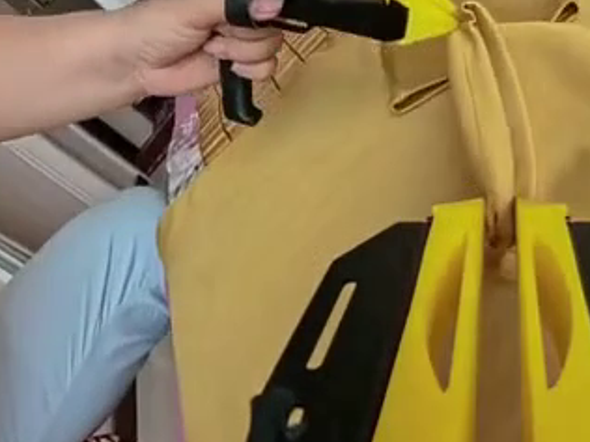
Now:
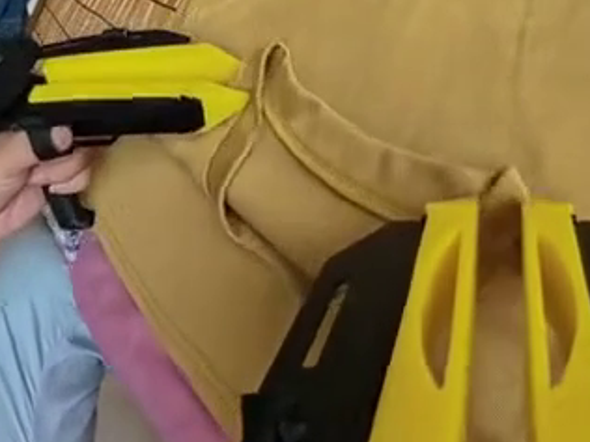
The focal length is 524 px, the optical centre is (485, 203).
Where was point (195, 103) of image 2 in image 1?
moved
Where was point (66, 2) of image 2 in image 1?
hidden
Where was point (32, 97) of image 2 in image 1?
moved
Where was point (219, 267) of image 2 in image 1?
[256, 248]
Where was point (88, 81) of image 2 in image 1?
moved
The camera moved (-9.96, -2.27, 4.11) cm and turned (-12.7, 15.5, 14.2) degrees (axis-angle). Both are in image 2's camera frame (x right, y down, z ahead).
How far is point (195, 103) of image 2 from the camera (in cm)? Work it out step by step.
Match in image 1: it moved, so can't triangulate
Depth ≈ 24.2 cm
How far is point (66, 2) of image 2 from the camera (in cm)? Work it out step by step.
Match in image 1: hidden, so can't triangulate
Depth ≈ 52.6 cm
